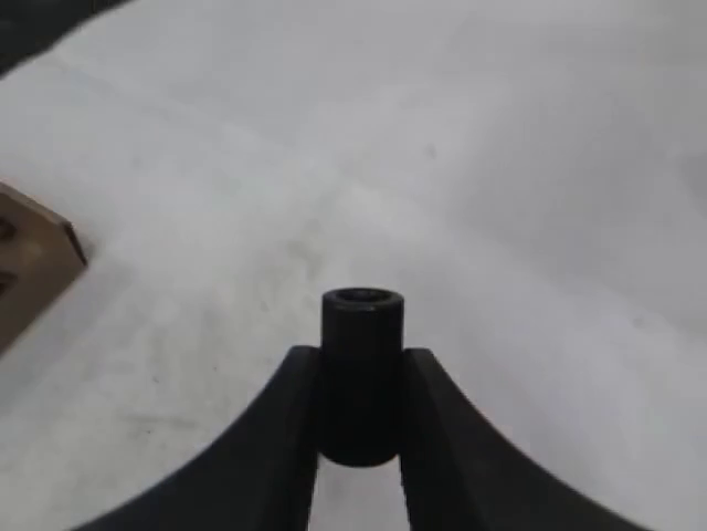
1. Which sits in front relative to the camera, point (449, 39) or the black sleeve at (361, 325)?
the black sleeve at (361, 325)
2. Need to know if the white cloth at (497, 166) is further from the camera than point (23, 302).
yes
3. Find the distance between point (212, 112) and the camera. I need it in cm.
44.7 centimetres
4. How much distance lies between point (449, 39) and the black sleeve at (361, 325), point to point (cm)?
46.9 centimetres
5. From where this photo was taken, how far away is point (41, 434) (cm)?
29.1 centimetres
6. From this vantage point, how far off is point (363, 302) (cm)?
11.0 centimetres
